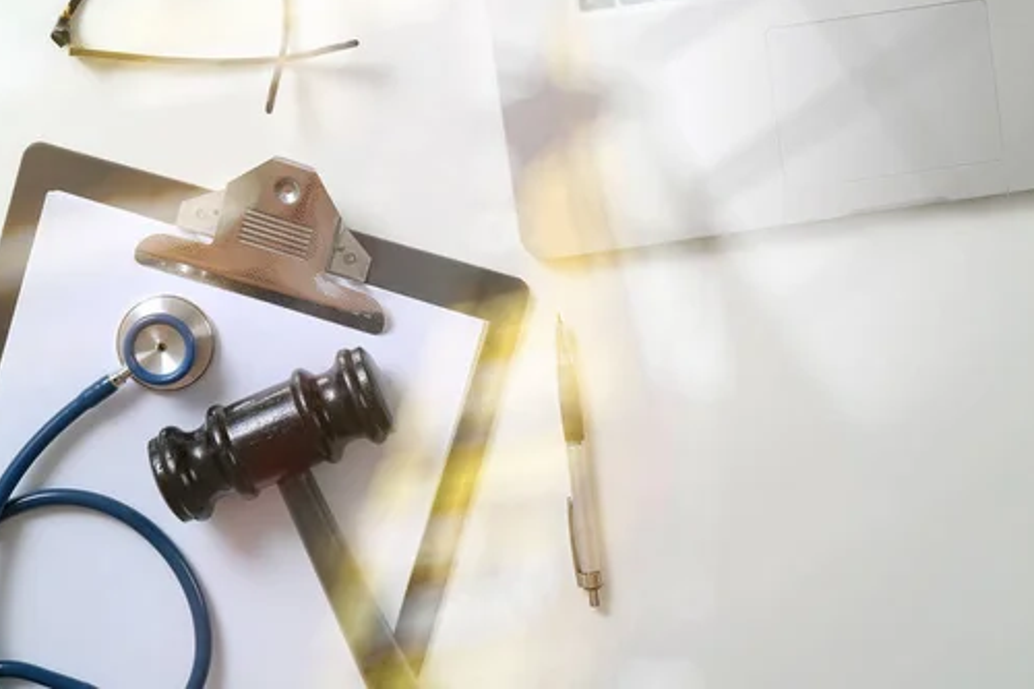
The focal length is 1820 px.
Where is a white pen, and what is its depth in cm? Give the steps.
Location: (578, 474)
Edges: (559, 317), (592, 607)
Size in the image = √((592 - 559)² + (607 - 317)²) = 292 px
Physical size ≈ 14.1 cm
Depth = focal length × physical size / size in the image = 1820 × 14.1 / 292 = 87.9 cm
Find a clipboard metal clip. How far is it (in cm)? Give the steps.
Location: (274, 245)
Edges: (178, 216), (367, 274)
Size in the image = √((367 - 178)² + (274 - 216)²) = 198 px
Physical size ≈ 9.4 cm
Depth = focal length × physical size / size in the image = 1820 × 9.4 / 198 = 86.4 cm
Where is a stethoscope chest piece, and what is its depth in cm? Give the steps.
Location: (166, 342)
Edges: (118, 334), (214, 350)
Size in the image = √((214 - 118)² + (350 - 334)²) = 97 px
Physical size ≈ 4.6 cm
Depth = focal length × physical size / size in the image = 1820 × 4.6 / 97 = 86.3 cm
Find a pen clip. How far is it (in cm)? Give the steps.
Location: (573, 538)
Edges: (567, 497), (580, 584)
Size in the image = √((580 - 567)² + (584 - 497)²) = 88 px
Physical size ≈ 4.2 cm
Depth = focal length × physical size / size in the image = 1820 × 4.2 / 88 = 86.9 cm
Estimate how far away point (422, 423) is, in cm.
88.1
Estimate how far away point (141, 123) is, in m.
0.874
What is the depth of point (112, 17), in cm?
87.4
